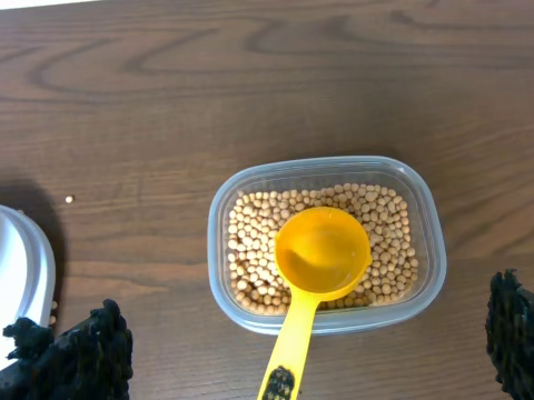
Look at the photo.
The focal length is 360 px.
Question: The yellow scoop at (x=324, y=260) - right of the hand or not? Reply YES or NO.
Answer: YES

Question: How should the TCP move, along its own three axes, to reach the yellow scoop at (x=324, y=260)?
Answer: right: 2.0 cm, down: 7.4 cm, forward: 14.0 cm

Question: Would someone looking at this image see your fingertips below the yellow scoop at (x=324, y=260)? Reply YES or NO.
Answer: YES

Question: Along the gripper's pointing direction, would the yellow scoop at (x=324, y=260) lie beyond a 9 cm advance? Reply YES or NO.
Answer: YES

